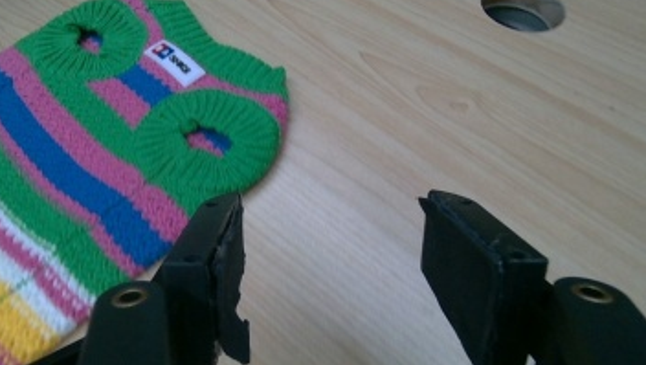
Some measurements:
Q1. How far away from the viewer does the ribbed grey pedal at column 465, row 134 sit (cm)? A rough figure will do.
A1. I can't see the ribbed grey pedal here.

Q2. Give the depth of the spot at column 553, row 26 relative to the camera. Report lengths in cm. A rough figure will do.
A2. Estimated at 25 cm.

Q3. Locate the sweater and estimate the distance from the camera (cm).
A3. column 68, row 147, 18 cm

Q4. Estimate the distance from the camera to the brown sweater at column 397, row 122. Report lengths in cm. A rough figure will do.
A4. I can't spot any brown sweater.

